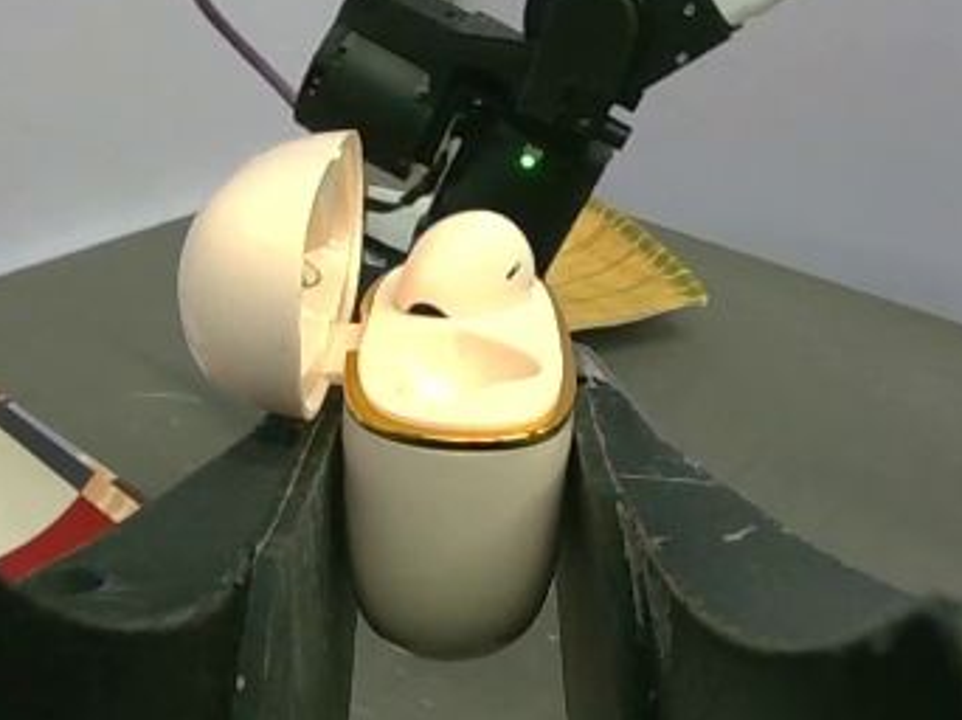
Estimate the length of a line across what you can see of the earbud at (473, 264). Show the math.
Real span: about 1.5 cm
Endpoints: (406, 264), (533, 264)
Span in the image = 533 - 406 = 127 px
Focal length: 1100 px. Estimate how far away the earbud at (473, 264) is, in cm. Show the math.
Distance from the camera = focal length * real span / span in the image = 1100 * 1.5 / 127 = 13.0 cm
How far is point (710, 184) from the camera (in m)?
0.917
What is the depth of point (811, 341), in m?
0.717
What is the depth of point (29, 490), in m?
0.514
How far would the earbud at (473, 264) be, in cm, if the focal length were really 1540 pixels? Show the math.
Distance from the camera = focal length * real span / span in the image = 1540 * 1.5 / 127 = 18.2 cm
